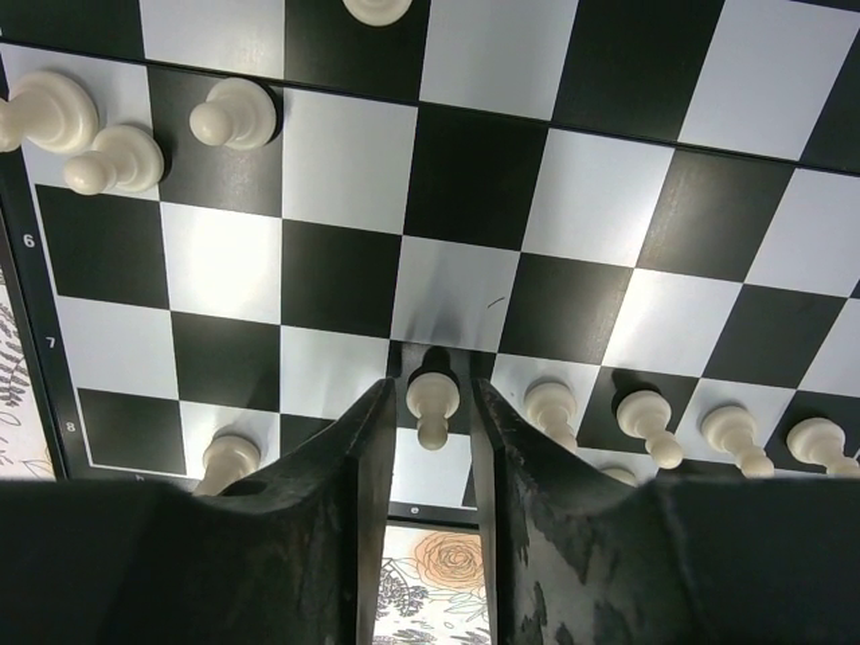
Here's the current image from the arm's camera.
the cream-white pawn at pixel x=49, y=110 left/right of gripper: left
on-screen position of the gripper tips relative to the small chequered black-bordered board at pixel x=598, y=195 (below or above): below
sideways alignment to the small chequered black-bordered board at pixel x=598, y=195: right: 4.3 cm
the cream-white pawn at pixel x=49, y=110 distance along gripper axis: 2.9 cm
